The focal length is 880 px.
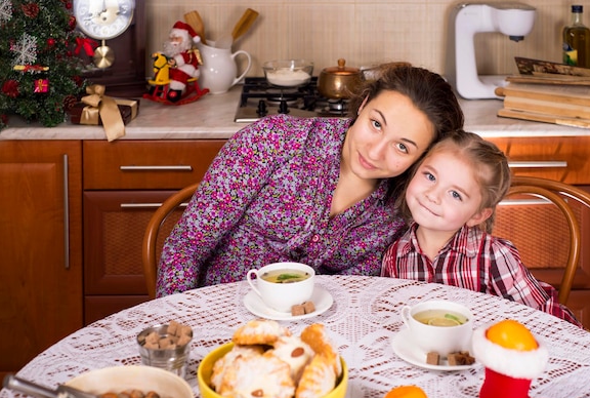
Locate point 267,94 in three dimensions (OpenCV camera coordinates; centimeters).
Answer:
(-9, -34, 290)

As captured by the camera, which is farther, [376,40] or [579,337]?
[376,40]

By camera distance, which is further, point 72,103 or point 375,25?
point 375,25

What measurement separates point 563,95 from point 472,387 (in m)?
1.60

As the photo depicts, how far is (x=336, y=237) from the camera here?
197 centimetres

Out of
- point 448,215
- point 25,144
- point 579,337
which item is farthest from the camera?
point 25,144

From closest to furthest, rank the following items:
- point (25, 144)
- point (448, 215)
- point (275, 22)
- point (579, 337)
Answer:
point (579, 337)
point (448, 215)
point (25, 144)
point (275, 22)

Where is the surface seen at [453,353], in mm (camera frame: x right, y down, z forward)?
(236, 230, 1311)

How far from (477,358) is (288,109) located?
1745mm

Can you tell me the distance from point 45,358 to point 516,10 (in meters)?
2.09

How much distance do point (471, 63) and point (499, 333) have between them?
201cm

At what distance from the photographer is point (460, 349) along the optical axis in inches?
51.9

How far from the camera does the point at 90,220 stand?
266 cm

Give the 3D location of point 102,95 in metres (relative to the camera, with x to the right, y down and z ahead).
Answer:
(-0.58, -0.31, 2.66)

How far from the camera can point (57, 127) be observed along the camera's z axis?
2610 mm

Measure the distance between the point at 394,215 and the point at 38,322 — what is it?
130cm

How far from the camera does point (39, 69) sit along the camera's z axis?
2.55 metres

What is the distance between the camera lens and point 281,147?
1.95 metres

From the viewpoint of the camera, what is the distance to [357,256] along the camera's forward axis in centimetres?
200

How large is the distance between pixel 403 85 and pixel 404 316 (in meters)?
0.66

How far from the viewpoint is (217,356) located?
1.15 m

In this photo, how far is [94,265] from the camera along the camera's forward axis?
2.70 metres
